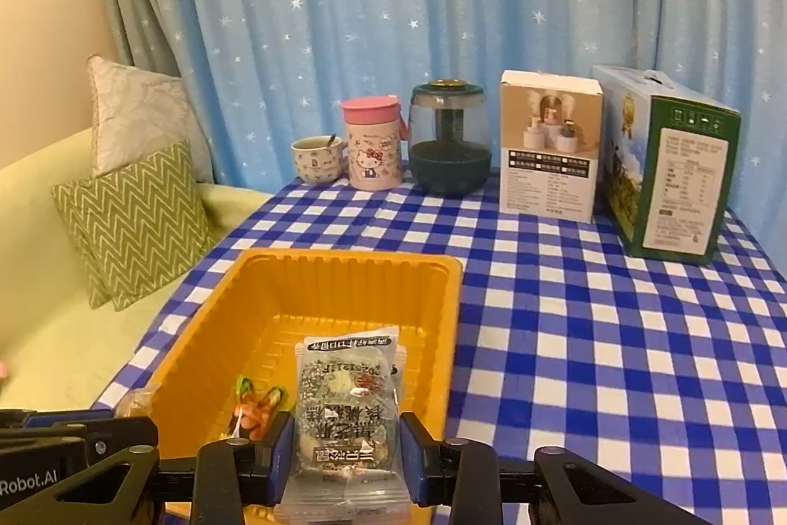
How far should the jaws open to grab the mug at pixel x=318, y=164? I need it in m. ~0.08 m
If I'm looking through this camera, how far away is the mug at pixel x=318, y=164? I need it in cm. ~68 cm
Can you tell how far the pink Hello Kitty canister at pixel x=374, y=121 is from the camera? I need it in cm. ~61 cm
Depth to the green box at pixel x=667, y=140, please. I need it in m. ~0.35 m
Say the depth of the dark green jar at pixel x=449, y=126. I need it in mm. ~570 mm
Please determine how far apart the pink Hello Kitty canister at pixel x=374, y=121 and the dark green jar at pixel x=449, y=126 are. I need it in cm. ~11 cm
